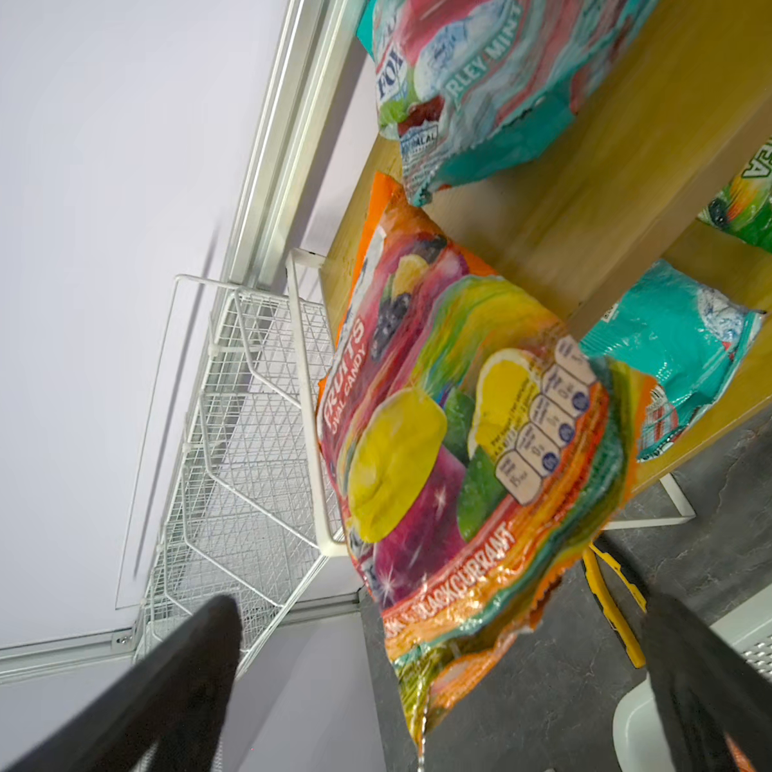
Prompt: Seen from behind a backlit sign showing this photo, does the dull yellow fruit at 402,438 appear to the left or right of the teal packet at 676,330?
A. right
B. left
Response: A

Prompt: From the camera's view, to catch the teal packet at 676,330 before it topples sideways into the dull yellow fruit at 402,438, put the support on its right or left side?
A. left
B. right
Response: A

